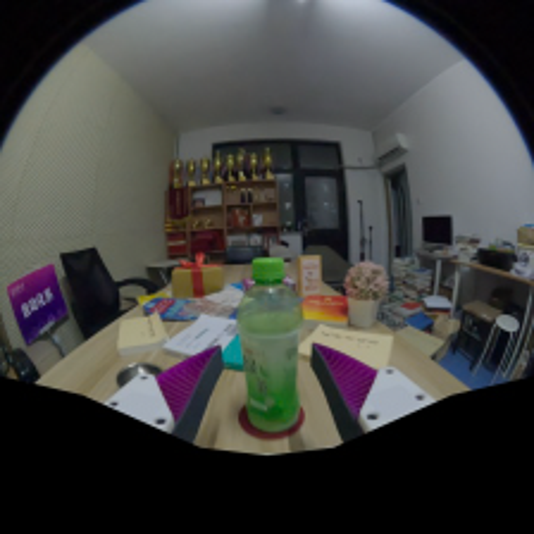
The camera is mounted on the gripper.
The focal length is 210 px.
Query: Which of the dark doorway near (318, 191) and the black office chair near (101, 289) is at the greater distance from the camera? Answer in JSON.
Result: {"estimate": "dark doorway"}
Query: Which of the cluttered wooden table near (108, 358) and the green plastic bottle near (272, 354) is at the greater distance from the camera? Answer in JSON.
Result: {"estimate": "cluttered wooden table"}
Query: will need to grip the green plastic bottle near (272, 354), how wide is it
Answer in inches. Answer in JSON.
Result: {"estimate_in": 1.8}
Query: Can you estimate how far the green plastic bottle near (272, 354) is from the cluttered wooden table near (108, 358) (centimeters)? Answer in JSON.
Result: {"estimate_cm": 40.3}
